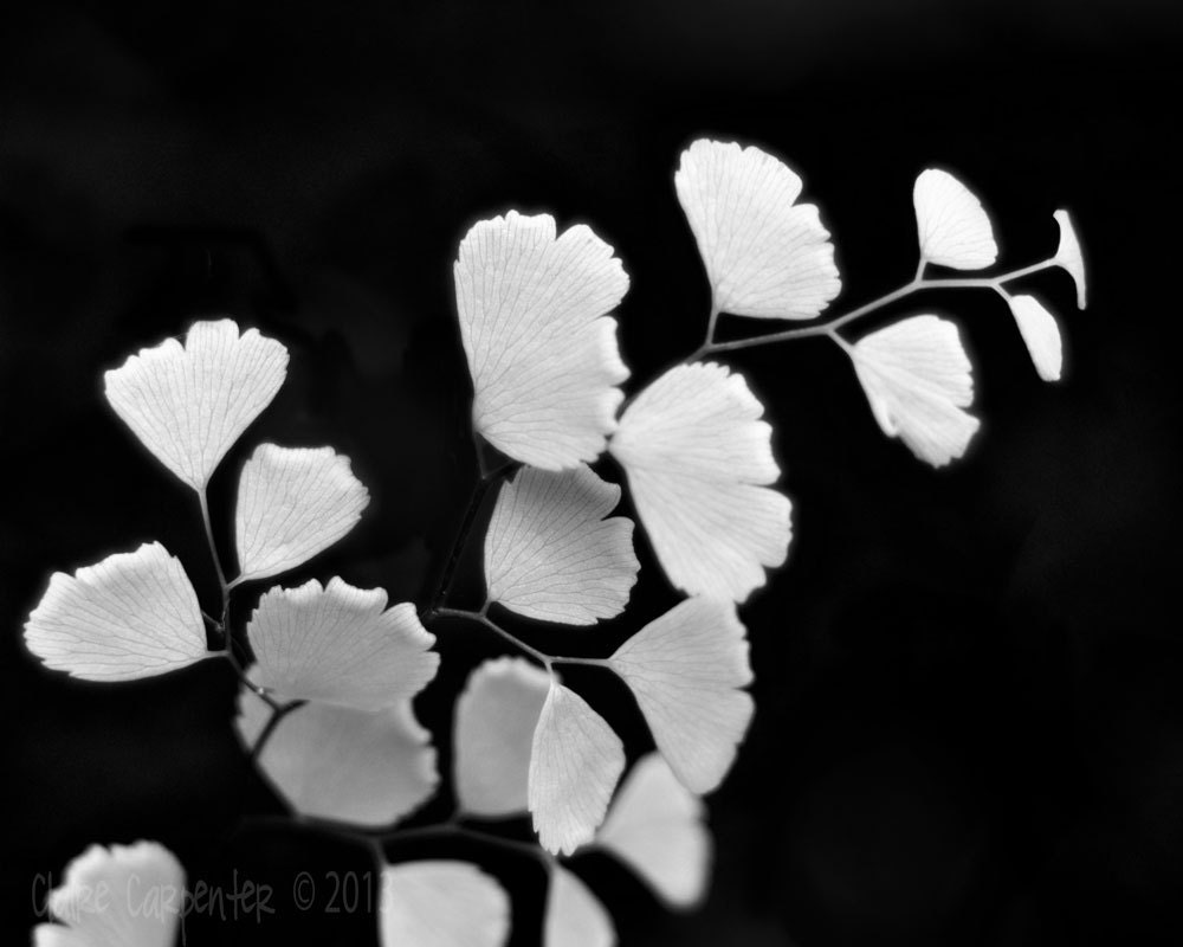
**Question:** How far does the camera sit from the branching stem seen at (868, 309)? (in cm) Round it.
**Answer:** 10 cm

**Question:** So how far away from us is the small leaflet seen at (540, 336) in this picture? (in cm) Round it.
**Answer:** 9 cm

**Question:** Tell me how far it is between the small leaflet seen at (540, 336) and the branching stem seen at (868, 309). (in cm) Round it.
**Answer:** 2 cm

